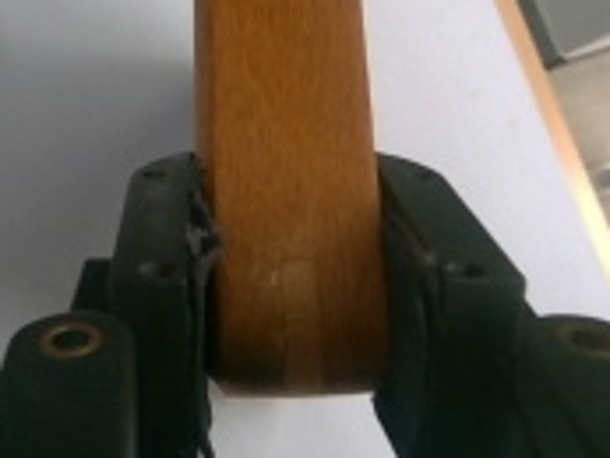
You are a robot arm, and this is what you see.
Pick the nearer of pixel [463, 410] and pixel [421, 29]. -> Pixel [463, 410]
which is nearer, pixel [347, 248] or pixel [163, 19] -> Pixel [347, 248]
distance from camera to pixel [33, 297]? (in centimeters) No need to be exact. -> ~21 centimetres
Can you tell how far pixel [400, 389] is from the camera? (in centimeters) No need to be exact. -> ~9 centimetres
